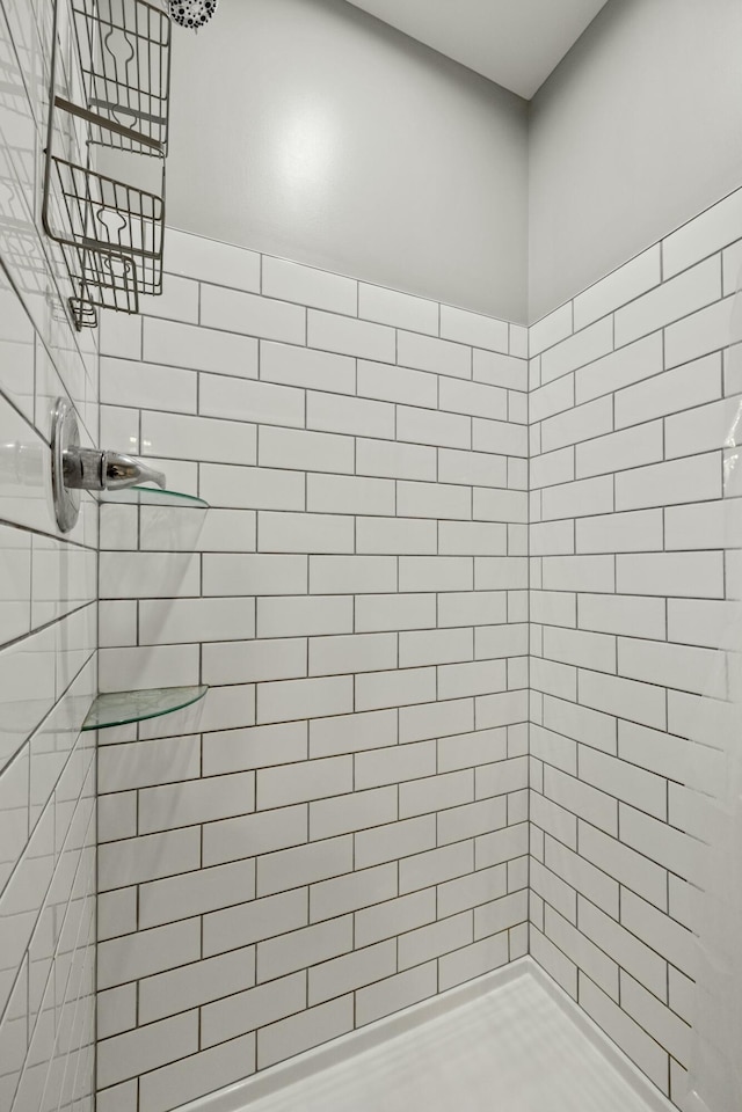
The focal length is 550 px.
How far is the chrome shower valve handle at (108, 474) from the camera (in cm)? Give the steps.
Opposite edges: (63, 398), (63, 534)
Actual span: about 15.5 cm
Span in the image = 534 - 398 = 136 px
Depth = focal length * actual span / span in the image = 550 * 15.5 / 136 = 62.7 cm
